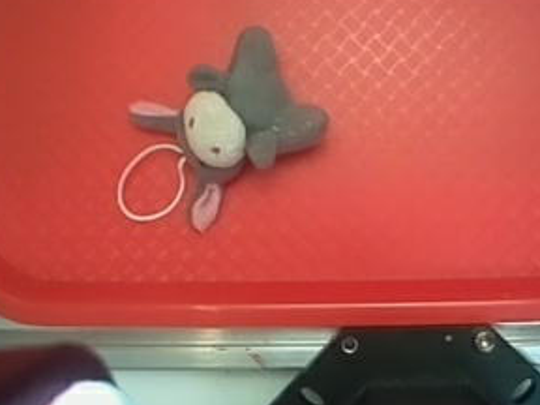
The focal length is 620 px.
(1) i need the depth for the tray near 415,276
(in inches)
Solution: It's roughly 11.0 in from the lens.
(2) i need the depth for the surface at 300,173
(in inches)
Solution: It's roughly 11.2 in from the lens.
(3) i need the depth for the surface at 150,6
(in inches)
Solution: It's roughly 11.6 in from the lens.
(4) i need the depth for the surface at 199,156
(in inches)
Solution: It's roughly 10.2 in from the lens.
